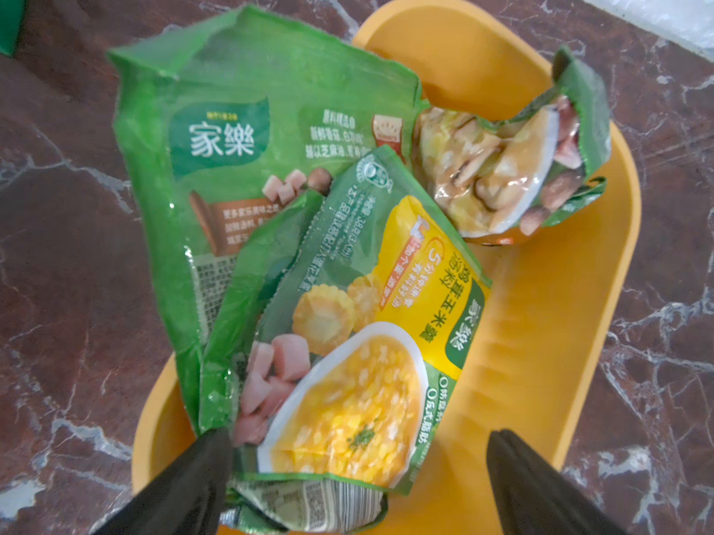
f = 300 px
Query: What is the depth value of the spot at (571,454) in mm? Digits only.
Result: 214
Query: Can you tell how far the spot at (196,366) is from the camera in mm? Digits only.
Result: 101
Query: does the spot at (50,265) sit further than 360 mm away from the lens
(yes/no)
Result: no
